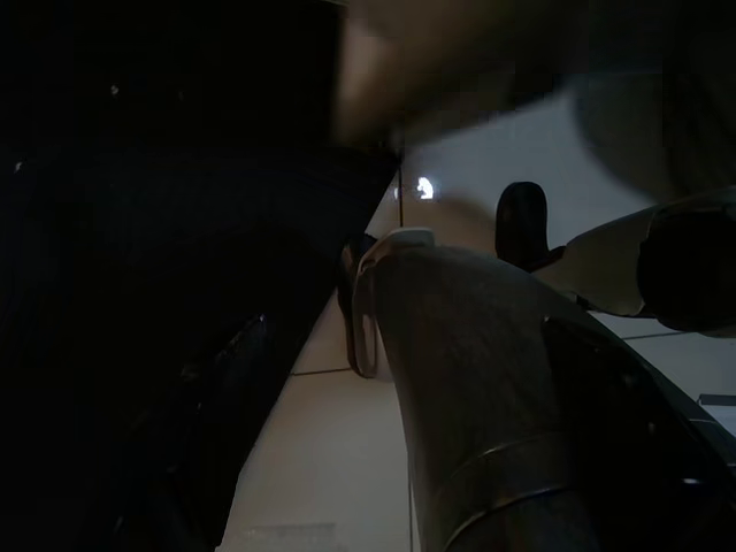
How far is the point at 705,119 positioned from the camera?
0.594 meters

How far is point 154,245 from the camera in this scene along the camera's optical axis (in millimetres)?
565

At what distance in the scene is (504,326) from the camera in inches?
5.75

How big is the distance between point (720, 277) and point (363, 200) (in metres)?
0.402

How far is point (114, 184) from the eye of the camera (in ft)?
1.787

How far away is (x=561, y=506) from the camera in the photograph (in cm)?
9.3

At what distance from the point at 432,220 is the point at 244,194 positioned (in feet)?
0.823

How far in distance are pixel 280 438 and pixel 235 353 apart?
1.962 ft

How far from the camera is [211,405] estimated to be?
3.11 inches

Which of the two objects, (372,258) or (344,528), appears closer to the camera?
(372,258)

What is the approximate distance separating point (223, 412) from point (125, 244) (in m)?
0.550

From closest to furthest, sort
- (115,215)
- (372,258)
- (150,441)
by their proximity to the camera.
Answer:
(150,441) < (372,258) < (115,215)

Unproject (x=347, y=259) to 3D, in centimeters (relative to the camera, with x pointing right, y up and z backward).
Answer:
(-2.5, 2.4, -59.1)

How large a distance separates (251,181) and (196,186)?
0.219 ft

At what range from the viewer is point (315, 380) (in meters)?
0.636

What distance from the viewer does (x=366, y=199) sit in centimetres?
60.6

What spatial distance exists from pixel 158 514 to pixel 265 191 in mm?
541

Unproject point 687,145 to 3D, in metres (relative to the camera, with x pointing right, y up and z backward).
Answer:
(0.453, 0.188, -0.643)

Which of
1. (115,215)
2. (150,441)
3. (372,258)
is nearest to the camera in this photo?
(150,441)

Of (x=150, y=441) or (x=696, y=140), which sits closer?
(x=150, y=441)

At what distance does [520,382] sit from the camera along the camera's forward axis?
0.123 meters

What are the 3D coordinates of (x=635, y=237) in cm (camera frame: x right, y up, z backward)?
(20.8, 3.2, -35.4)

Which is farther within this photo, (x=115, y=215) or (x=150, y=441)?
(x=115, y=215)
